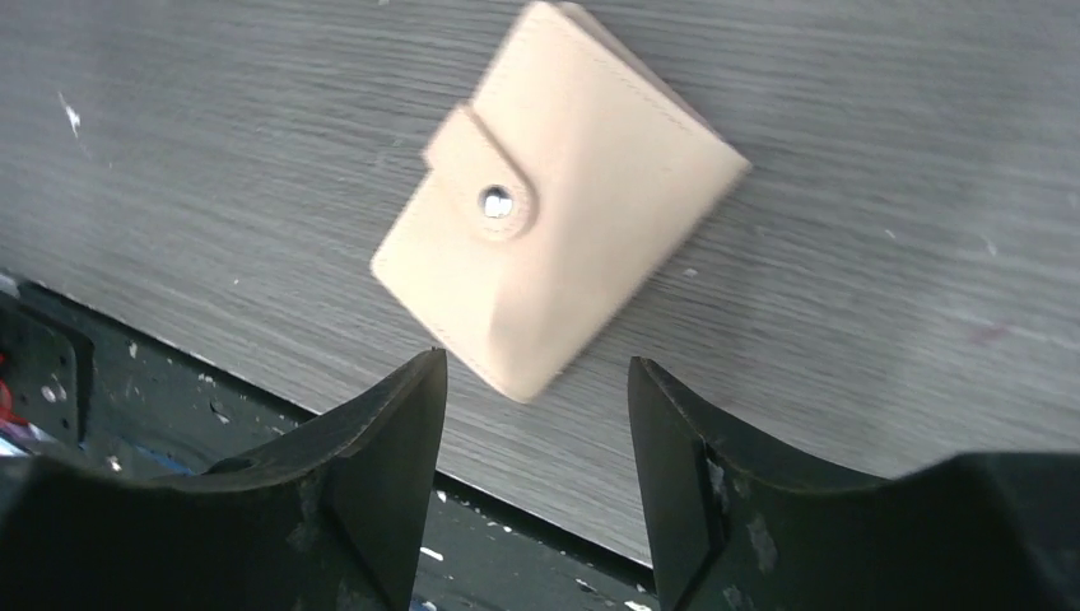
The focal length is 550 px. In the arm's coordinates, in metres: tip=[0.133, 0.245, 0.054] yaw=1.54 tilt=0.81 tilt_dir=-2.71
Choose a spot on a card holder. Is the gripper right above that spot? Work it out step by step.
Card holder: at (582, 171)
Where the gripper would land: (573, 345)
Offset right in the image ≈ 0.004 m
Offset up in the image ≈ 0.054 m
Image right, in the arm's axes = (cos(yaw), sin(yaw)) = (cos(1.54), sin(1.54)) = (0.031, 1.000)
Image up, in the arm's axes = (-sin(yaw), cos(yaw)) = (-1.000, 0.031)
Move = offset right * image right + offset up * image up = 0.004 * (0.031, 1.000) + 0.054 * (-1.000, 0.031) = (-0.054, 0.006) m
Goal = tip + move = (0.133, 0.245) + (-0.054, 0.006) = (0.079, 0.251) m
Length of the move = sqrt((-0.054)^2 + 0.006^2) = 0.054 m
Lined up (within 0.02 m)? 0.054 >= 0.02, so no
